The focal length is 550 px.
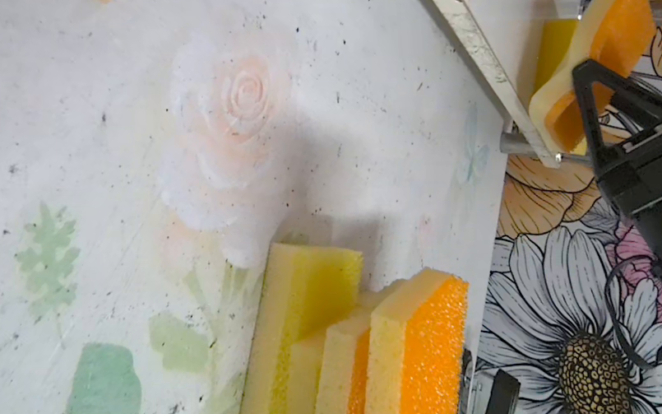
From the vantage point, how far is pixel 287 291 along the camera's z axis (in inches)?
10.88

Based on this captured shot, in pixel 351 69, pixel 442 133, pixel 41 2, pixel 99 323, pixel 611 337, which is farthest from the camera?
pixel 611 337

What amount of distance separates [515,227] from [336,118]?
0.558 meters

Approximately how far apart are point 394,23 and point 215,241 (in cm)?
20.7

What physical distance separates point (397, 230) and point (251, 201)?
0.198 meters

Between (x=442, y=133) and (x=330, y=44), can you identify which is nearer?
(x=330, y=44)

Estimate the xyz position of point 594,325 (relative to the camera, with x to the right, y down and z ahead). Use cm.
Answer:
(33.0, 13.5, 76.6)

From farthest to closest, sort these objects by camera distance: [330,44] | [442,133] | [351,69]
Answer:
[442,133]
[351,69]
[330,44]

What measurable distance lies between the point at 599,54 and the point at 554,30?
95 millimetres

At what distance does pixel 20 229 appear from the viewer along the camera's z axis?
0.160m

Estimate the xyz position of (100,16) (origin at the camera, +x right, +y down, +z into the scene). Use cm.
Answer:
(-7.6, -5.9, 17.0)

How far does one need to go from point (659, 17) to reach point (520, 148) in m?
0.203

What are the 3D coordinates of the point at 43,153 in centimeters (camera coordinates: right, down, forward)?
(-8.9, -1.6, 16.2)

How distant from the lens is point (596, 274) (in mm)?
770

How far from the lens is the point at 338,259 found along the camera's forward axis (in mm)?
304

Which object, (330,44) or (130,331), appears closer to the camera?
(130,331)

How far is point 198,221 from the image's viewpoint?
0.757 ft

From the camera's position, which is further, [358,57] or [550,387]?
[550,387]

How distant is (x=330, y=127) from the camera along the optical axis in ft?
1.044

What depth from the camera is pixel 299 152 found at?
29.3 centimetres

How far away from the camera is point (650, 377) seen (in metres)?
0.736

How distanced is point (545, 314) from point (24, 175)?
748mm

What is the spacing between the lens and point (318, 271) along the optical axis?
0.939 ft
